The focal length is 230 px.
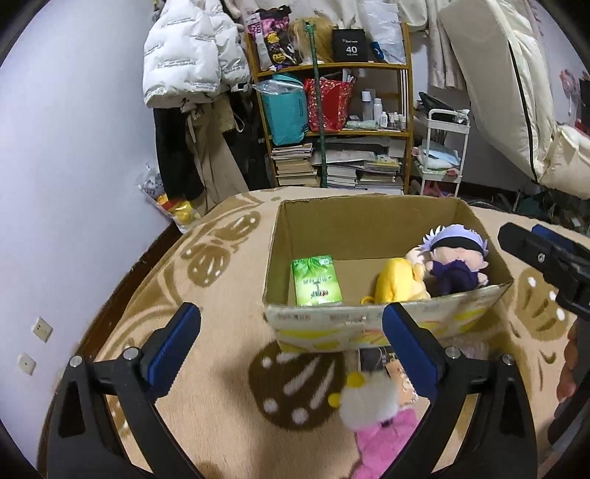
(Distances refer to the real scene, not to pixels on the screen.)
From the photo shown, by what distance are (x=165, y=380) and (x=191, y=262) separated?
0.357 meters

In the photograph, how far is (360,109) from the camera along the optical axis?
3.113 feet

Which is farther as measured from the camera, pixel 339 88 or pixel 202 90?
pixel 339 88

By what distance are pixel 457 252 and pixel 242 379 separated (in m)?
0.273

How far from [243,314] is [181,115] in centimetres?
90.9

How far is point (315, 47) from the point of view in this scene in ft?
2.342

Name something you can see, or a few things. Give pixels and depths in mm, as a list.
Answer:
- yellow plush [396, 282]: 198 mm
- open cardboard box [369, 324]: 176 mm
- white trolley [450, 127]: 641 mm
- cluttered wooden shelf [332, 122]: 906 mm
- green tissue pack [317, 282]: 265 mm

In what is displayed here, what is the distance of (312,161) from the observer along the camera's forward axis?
104.7cm

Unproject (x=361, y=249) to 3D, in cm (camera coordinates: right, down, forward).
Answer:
(9.8, 1.3, 31.1)

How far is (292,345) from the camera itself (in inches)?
8.64

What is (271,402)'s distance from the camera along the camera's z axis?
0.651 ft

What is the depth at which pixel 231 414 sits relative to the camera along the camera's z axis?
0.188m

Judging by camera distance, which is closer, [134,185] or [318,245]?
[318,245]

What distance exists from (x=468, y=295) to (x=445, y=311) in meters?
0.028

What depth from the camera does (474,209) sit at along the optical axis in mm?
414

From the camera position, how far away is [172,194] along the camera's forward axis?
957 mm

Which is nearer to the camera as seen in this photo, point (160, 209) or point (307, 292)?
point (307, 292)

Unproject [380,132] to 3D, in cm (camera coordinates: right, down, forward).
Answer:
(40.0, -48.7, 88.8)
